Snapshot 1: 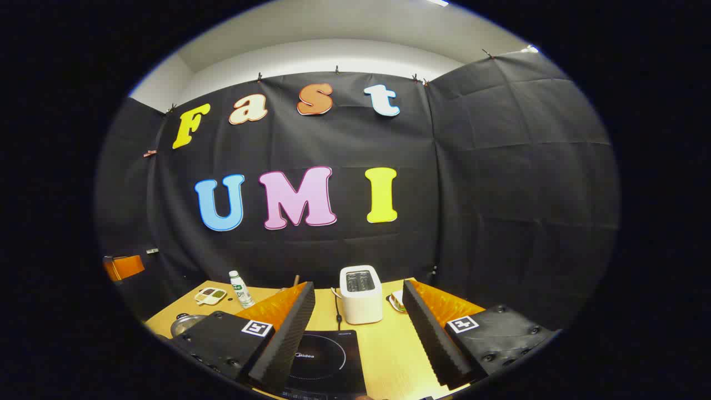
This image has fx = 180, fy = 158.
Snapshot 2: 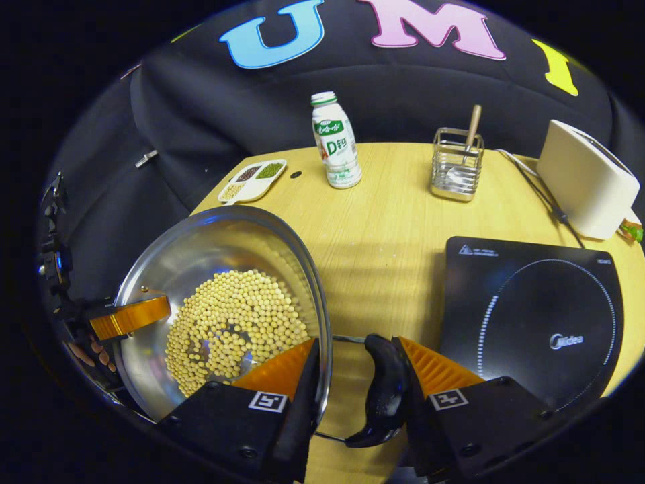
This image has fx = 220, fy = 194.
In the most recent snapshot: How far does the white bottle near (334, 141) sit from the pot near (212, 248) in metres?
0.258 m

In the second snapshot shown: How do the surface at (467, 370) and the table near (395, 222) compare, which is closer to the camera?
the surface at (467, 370)

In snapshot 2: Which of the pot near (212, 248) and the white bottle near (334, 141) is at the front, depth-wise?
the pot

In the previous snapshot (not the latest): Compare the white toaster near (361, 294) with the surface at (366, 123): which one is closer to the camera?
the white toaster near (361, 294)

